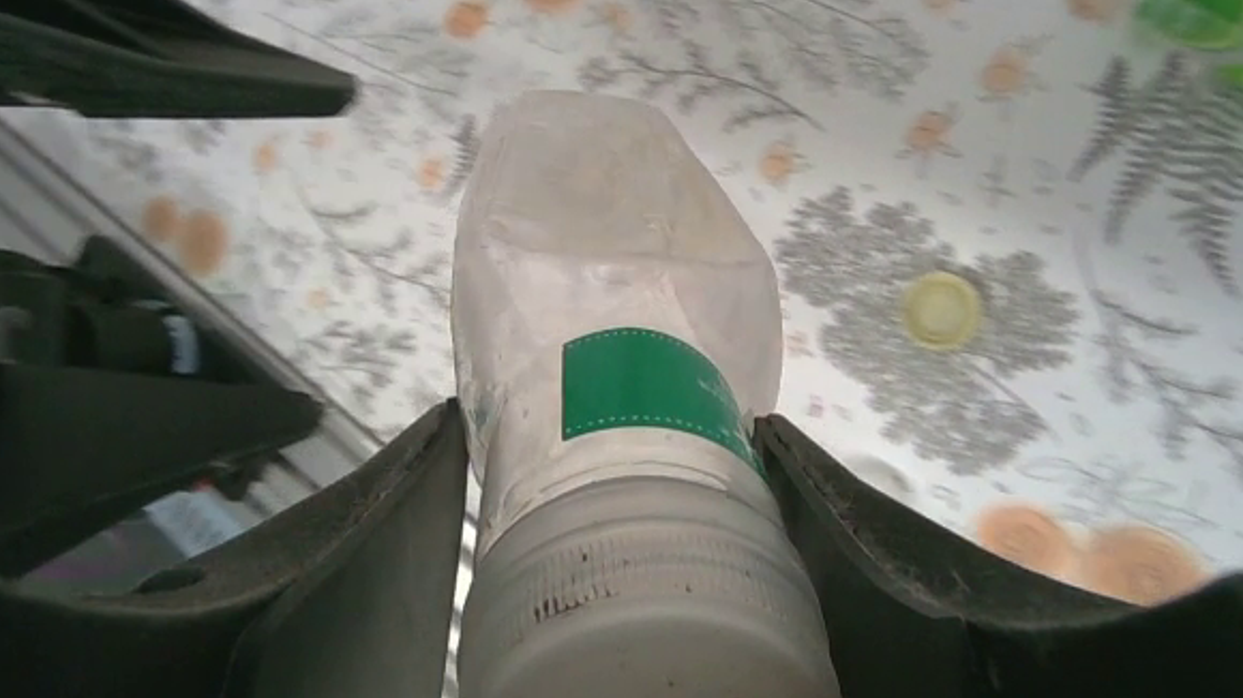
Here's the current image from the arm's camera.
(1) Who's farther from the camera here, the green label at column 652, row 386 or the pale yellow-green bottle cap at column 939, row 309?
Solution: pale yellow-green bottle cap
